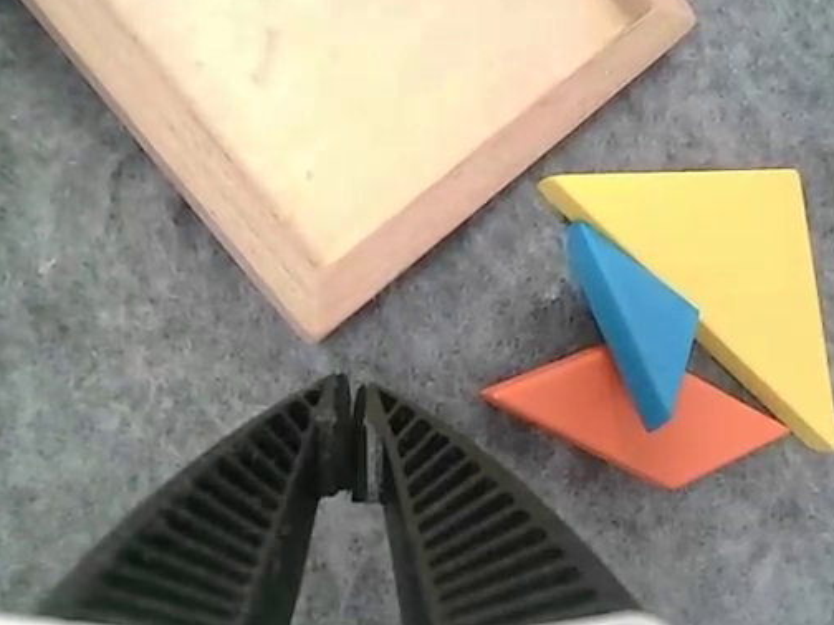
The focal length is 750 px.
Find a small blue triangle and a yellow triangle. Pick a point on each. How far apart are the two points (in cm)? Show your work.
Small blue triangle: at (636, 324), depth ≈ 15.8 cm
Yellow triangle: at (732, 275), depth ≈ 17.4 cm
Offset in the image plane ≈ 2.9 cm
Depth offset = 17.4 - 15.8 = 1.6 cm
Distance = sqrt(offset in the image plane^2 + depth offset^2) = sqrt(2.9^2 + 1.6^2) = 3.3 cm
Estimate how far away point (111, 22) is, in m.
0.142
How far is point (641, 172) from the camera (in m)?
0.181
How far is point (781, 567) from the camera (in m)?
0.177
